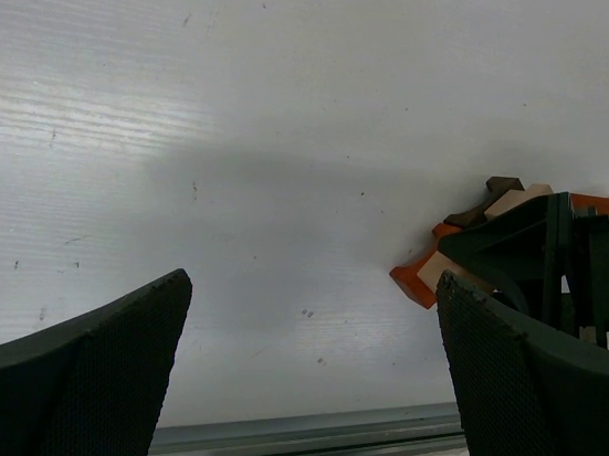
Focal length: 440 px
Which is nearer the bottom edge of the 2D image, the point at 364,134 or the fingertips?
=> The fingertips are nearer the bottom of the 2D image than the point at 364,134.
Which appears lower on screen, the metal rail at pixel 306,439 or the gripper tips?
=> In the image, the metal rail at pixel 306,439 appears lower than the gripper tips.
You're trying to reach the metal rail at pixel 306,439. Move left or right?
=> Hmm, left.
